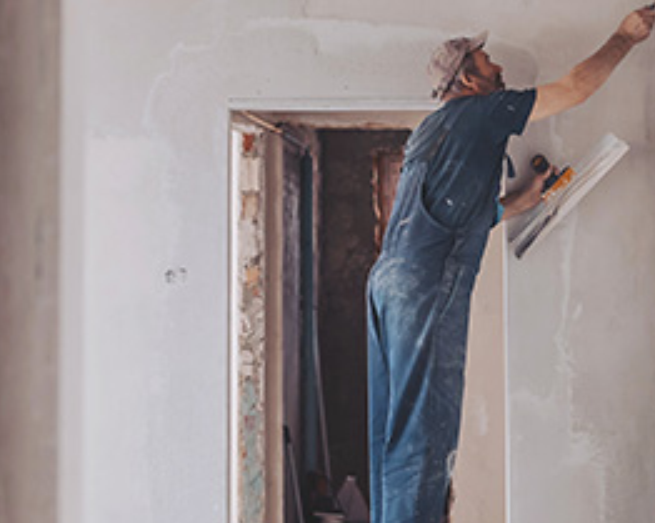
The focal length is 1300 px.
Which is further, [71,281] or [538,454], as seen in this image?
[538,454]

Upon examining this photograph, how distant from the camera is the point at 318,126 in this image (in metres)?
6.17

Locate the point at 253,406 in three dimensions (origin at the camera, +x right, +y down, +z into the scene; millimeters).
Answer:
(-304, 596, 5448)

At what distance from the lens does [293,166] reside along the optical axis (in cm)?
617

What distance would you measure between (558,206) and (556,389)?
0.60 metres

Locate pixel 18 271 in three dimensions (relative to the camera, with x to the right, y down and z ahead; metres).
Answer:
(-0.44, 0.01, 1.86)

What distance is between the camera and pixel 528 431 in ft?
13.9

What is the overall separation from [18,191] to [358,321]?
17.4ft

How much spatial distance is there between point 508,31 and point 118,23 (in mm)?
1324

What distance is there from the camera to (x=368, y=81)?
14.1 ft

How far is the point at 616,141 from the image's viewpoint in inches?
158

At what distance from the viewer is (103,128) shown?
174 inches

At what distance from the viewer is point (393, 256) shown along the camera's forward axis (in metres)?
3.95

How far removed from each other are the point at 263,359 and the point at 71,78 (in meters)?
3.69

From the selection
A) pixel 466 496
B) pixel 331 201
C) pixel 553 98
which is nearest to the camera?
pixel 553 98

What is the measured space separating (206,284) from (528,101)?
132 cm

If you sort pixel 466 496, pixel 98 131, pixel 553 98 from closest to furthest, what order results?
pixel 553 98, pixel 98 131, pixel 466 496

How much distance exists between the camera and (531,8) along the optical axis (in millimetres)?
4219

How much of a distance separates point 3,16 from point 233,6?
2.55 metres

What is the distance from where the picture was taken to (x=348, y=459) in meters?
7.01

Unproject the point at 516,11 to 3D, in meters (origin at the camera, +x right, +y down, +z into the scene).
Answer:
(0.62, -0.83, 4.23)

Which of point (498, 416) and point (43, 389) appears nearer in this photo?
point (43, 389)
